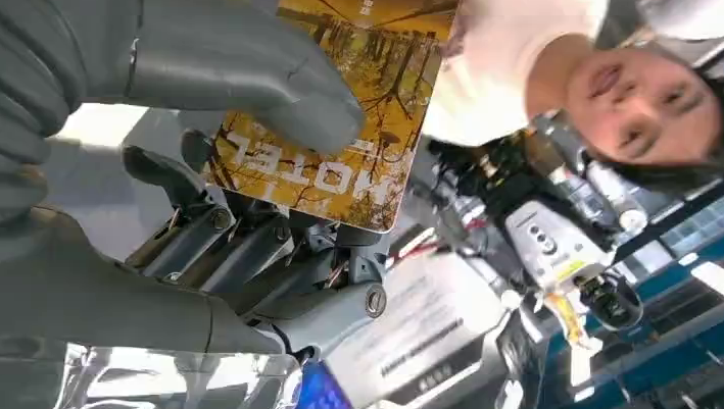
Q: How much distance separates the camera from the surface at column 594, row 312? Answer in centimeters.
A: about 174 cm
Q: Range to the surface at column 462, row 201? Answer in centimeters.
A: about 197 cm
Q: Using depth, how far is the surface at column 456, row 316 from the surface at column 633, row 206? Answer in centimeters.
A: about 452 cm
Q: What's the front-to-back distance from the surface at column 262, row 168 to the surface at column 483, row 319, relative to the camera? Answer in centimeters.
A: about 562 cm
Q: Distance of the surface at column 262, row 168 relative to the surface at column 462, row 201? Answer in centimeters.
A: about 191 cm
Q: In this picture, how far from the camera is the surface at column 456, row 316? Answer in centimeters.
A: about 590 cm
Q: dist the surface at column 524, row 160 to the surface at column 594, row 312? Answer in centimeters.
A: about 65 cm
Q: What's the depth of the surface at column 633, row 206 in this frame? Answer in centimeters.
A: about 163 cm
